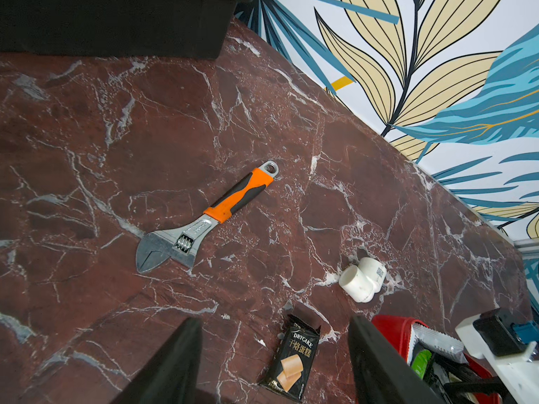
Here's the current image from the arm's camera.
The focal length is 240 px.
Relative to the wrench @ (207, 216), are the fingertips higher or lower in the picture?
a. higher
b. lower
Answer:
b.
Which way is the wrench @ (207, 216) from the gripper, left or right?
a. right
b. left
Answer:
b.
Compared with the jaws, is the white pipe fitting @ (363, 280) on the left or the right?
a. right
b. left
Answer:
a.
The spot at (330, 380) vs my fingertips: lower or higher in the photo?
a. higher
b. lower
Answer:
b.
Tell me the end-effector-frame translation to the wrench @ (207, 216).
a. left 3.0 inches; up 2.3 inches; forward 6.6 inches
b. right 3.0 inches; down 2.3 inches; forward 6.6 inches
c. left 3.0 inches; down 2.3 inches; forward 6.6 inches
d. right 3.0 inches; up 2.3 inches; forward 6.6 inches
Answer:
c.
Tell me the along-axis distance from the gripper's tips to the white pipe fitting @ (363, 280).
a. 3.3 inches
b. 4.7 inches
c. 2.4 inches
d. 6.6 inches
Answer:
d.
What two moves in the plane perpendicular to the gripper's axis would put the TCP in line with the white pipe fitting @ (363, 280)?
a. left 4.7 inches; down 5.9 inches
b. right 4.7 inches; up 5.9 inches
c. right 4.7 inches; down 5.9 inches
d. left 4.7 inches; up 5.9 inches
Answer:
c.
